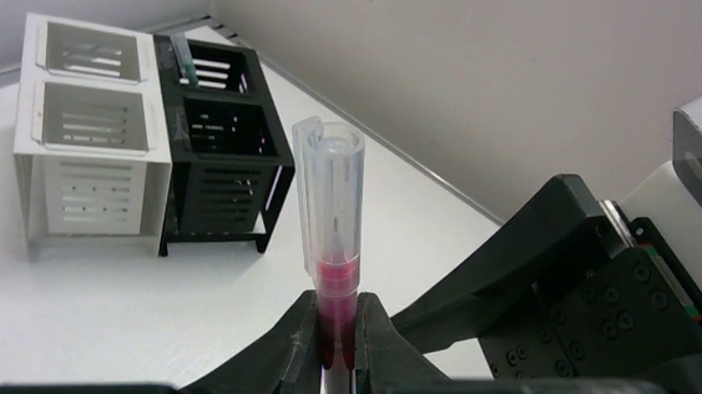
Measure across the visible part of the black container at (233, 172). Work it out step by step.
Actual span ~ 21.1 cm
Edges: (223, 45), (228, 240)
Span in the image = sqrt((228 - 223)**2 + (240 - 45)**2) = 195 px
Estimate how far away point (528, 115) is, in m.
0.70
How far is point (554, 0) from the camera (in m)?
0.61
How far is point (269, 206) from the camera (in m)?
0.49
